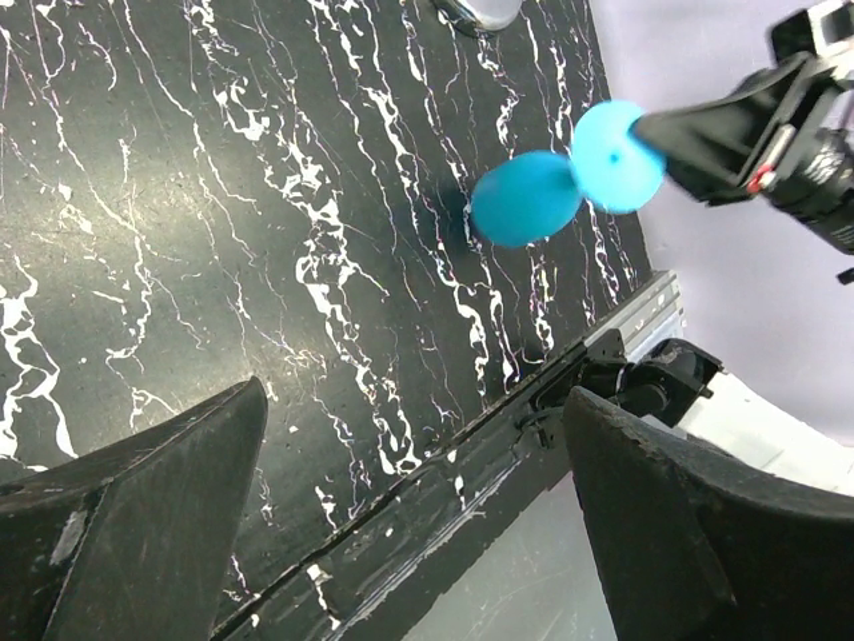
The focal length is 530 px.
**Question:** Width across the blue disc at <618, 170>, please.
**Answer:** 5.3 centimetres, roughly.

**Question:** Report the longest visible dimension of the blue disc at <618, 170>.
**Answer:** Roughly 7.6 centimetres at its longest.

